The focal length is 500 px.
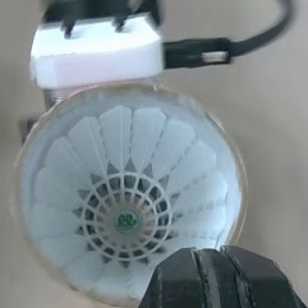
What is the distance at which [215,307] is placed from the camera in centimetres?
6.7

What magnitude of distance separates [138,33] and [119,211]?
82 mm

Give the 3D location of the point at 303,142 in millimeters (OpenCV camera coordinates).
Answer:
(110, -8, 369)

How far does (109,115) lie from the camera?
9.05 inches

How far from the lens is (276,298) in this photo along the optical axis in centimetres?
6.9

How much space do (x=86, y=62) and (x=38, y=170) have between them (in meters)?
0.052

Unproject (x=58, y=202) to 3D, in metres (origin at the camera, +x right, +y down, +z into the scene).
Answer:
(-0.045, 0.023, 0.236)

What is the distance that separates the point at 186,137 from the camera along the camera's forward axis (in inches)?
9.10

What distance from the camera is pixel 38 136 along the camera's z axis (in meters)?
0.224

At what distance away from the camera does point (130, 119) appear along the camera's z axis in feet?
0.757

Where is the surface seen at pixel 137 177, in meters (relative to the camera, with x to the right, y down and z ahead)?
(-0.008, 0.011, 0.239)

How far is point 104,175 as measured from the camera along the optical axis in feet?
0.783

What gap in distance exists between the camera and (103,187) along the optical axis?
0.240 metres

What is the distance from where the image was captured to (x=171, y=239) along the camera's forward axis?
0.241 metres
